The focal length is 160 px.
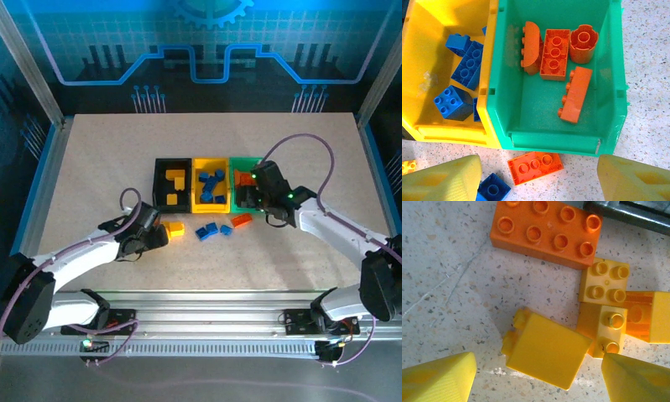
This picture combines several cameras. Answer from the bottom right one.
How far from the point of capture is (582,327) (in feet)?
0.372

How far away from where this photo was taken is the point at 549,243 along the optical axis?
0.095 m

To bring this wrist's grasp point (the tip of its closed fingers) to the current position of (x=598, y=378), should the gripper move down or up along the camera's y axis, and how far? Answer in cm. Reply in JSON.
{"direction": "down", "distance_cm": 2.7}

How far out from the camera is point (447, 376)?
66mm

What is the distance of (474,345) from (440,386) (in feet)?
0.159

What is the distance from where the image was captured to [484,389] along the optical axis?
113 millimetres

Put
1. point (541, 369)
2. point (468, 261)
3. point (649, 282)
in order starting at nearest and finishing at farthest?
point (541, 369)
point (468, 261)
point (649, 282)

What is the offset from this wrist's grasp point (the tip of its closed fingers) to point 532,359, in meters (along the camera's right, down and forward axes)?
(-0.003, -0.004, -0.008)

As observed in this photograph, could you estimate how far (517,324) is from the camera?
9.1cm

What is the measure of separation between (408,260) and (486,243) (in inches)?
1.94

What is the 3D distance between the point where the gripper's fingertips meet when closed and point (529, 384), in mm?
37

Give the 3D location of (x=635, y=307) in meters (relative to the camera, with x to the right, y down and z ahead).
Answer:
(0.066, 0.004, 0.108)

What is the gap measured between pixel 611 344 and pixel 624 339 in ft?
0.145

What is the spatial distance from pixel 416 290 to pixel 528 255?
2.98 inches

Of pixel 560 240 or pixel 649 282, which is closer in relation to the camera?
pixel 560 240

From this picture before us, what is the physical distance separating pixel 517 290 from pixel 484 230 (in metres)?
0.045

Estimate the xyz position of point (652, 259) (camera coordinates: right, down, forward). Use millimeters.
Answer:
(93, -34, 128)

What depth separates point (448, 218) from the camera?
10.3cm

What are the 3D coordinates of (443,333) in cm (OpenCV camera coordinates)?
(-6.1, 2.2, 10.7)

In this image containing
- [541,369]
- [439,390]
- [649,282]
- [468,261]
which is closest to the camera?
[439,390]

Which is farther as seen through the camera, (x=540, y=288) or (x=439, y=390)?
(x=540, y=288)

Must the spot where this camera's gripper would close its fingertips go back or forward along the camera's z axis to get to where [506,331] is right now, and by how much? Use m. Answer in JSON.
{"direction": "forward", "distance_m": 0.020}

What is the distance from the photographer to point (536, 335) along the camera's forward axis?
8.5 centimetres

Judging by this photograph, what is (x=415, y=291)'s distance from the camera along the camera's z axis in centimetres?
10.2

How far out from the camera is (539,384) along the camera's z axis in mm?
120

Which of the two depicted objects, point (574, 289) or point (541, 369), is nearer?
point (541, 369)

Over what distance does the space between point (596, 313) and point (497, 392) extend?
0.287 ft
